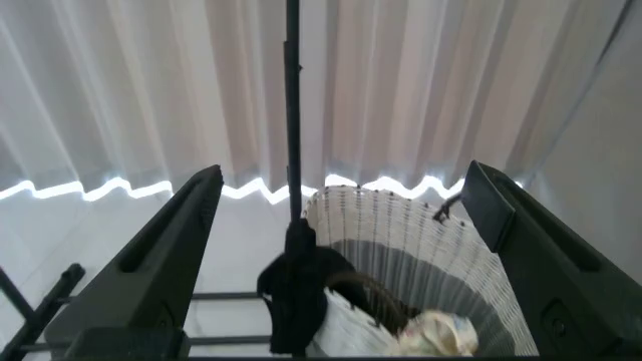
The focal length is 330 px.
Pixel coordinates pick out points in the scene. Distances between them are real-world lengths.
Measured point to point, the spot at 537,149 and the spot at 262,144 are 98 cm apart.
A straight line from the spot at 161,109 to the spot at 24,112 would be 44 cm long.
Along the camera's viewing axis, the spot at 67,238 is 110 cm out.
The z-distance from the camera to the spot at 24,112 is 105 cm.
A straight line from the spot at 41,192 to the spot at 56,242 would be 26 cm long.
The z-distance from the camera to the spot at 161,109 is 107 cm.
